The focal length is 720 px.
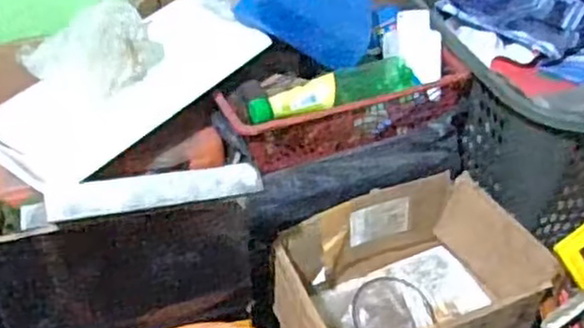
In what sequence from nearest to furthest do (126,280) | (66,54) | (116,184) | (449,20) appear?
(116,184) → (126,280) → (66,54) → (449,20)

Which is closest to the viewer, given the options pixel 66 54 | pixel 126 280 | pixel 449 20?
pixel 126 280

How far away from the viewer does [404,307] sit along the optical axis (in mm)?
966

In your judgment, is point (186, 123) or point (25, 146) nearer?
point (25, 146)

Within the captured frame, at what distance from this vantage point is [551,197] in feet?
3.12

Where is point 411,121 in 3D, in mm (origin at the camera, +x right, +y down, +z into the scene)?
(163, -58, 964)

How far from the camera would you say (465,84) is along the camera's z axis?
0.95 meters

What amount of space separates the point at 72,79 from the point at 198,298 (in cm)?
30.9

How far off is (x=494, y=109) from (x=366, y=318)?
0.33 metres

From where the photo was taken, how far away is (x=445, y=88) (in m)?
0.96

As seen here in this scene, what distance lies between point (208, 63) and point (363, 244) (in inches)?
12.35

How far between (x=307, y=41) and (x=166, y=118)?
0.684 feet

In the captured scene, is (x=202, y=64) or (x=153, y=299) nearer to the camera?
(x=153, y=299)

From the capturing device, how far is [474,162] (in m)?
1.02

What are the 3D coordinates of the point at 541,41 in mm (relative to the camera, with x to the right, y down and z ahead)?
(352, -173, 990)

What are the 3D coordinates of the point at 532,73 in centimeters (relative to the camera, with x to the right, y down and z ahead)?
(33.6, -12.8, 98.0)

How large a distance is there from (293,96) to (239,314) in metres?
0.27

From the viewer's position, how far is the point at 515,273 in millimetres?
889

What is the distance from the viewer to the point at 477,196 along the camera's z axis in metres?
0.93

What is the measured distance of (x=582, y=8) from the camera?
1053 mm

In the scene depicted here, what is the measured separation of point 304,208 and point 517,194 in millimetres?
305

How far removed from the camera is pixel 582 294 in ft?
2.80

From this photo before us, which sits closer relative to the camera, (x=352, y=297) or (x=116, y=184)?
(x=116, y=184)
